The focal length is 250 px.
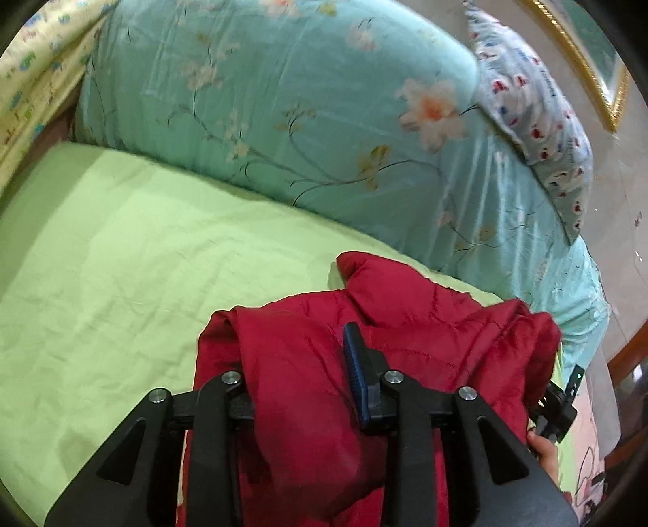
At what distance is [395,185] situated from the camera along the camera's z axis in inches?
12.60

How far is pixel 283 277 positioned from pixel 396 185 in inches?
7.76

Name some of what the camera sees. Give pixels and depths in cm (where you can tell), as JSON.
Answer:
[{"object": "printed pillow", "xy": [527, 101]}, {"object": "rolled teal floral quilt", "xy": [263, 101], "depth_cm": 24.7}, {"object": "red padded jacket", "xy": [425, 308], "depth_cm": 29.7}, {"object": "green bed sheet", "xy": [122, 264], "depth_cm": 22.0}]

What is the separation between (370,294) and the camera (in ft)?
0.89

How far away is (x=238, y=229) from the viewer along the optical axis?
0.30 metres

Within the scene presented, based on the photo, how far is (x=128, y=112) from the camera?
0.24m

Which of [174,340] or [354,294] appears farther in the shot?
[354,294]

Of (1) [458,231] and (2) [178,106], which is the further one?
(1) [458,231]

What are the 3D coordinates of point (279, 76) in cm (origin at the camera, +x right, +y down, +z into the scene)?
(-3.9, -21.8, 22.5)

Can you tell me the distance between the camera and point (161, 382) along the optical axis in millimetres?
177

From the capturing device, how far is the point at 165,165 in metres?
0.31

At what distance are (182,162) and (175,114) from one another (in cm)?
7.7

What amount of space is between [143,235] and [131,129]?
7.56 inches

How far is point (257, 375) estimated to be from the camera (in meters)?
0.08

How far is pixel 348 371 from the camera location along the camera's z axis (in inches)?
3.61

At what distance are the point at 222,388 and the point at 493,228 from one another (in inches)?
18.28

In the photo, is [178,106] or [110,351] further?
[178,106]

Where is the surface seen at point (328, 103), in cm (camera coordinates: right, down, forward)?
(1.7, -18.9, 24.7)
